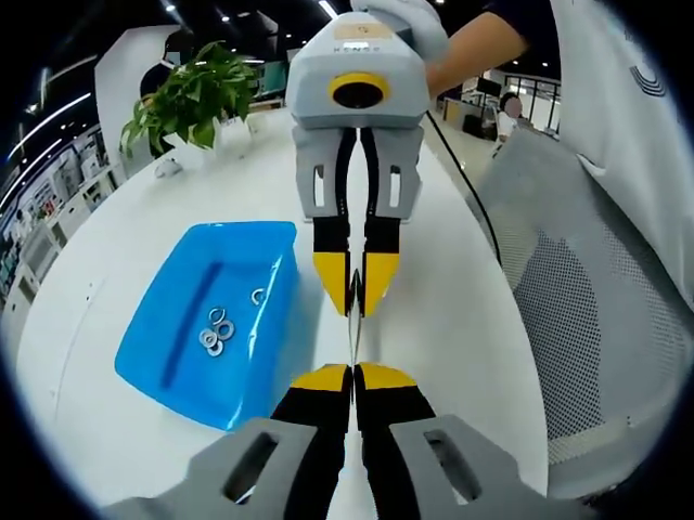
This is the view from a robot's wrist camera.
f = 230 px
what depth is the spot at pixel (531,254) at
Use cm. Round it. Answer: approximately 23 cm
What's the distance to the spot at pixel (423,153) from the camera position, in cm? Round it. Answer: approximately 50 cm
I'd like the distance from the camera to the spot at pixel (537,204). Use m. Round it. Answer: approximately 0.23 m
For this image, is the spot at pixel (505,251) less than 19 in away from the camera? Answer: yes
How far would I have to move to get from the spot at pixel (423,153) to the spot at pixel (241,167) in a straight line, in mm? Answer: approximately 436 mm
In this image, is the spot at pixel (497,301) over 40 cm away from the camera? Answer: no
